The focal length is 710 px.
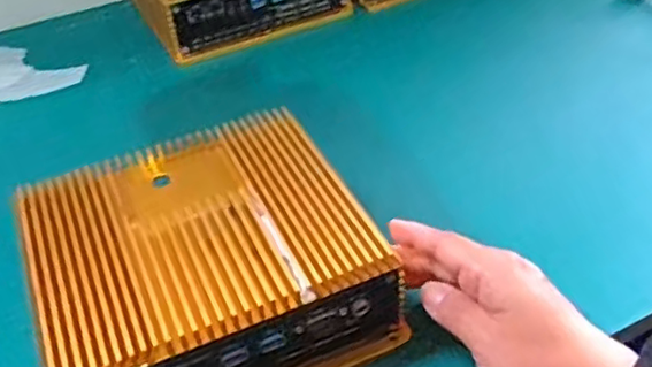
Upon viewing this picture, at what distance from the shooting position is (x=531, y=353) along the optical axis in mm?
338

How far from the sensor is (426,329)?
40.2 centimetres

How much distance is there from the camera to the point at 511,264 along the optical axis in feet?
1.167

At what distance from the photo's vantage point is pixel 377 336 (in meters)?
0.402
